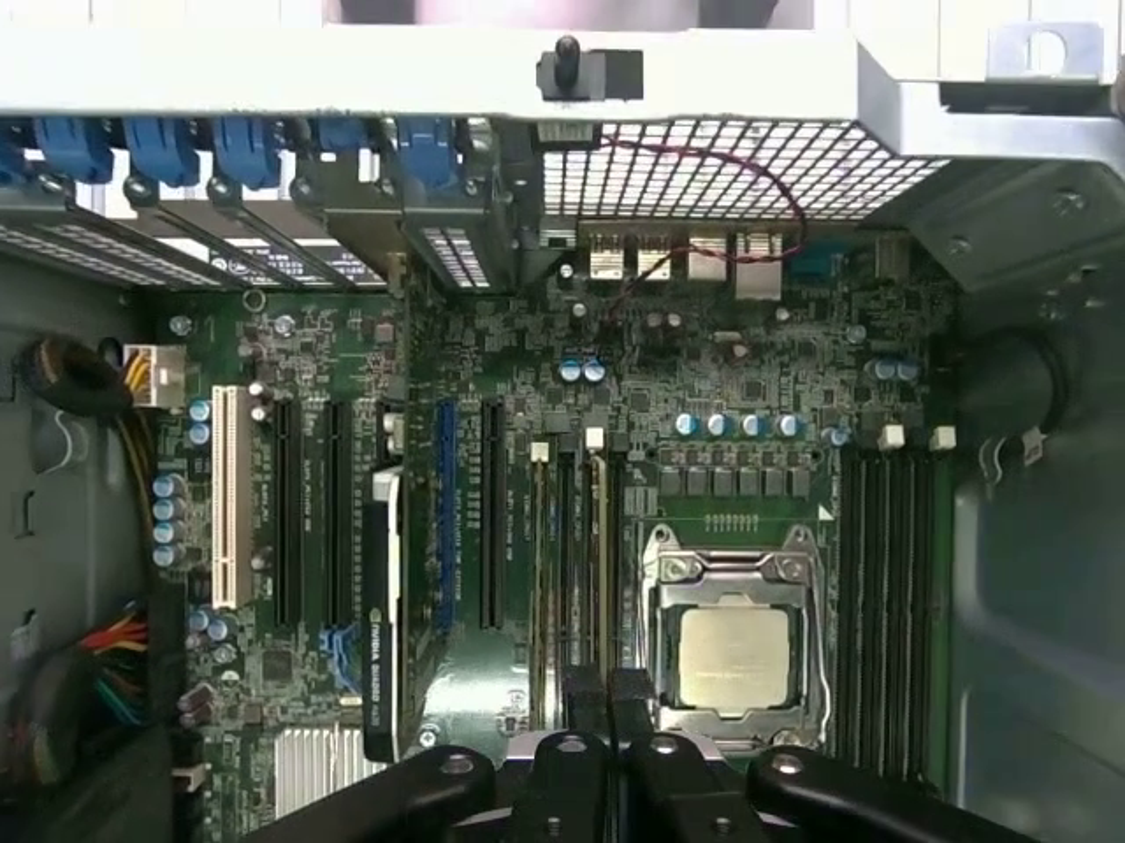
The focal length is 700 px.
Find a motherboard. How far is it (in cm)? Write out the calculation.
Location: (443, 501)
Opposite edges: (160, 572), (945, 489)
Span in the image = √((945 - 160)² + (572 - 489)²) = 789 px
Real span ≈ 31.6 cm
Distance = focal length × real span / span in the image = 700 × 31.6 / 789 = 28.0 cm
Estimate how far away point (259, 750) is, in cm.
27.9
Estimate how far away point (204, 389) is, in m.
0.28
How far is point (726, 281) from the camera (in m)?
0.26
